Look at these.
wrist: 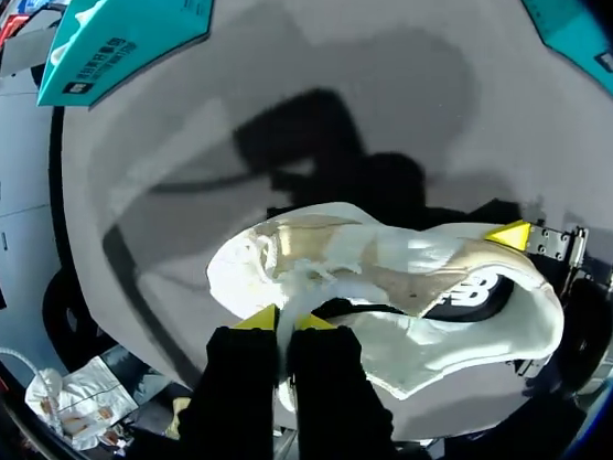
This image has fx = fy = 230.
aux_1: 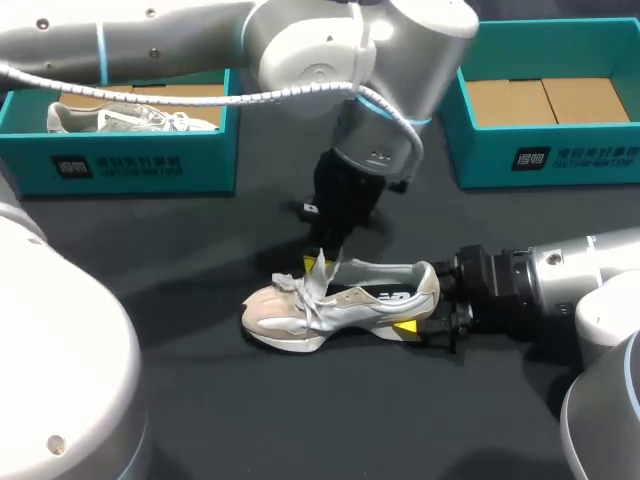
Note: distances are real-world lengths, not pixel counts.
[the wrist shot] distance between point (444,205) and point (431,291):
9 cm
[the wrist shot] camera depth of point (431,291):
12 cm
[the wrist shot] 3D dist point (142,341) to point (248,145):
48 cm
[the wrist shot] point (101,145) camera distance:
28 cm
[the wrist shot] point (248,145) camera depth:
21 cm
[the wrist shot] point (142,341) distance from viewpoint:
38 cm
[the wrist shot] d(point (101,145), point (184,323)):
35 cm
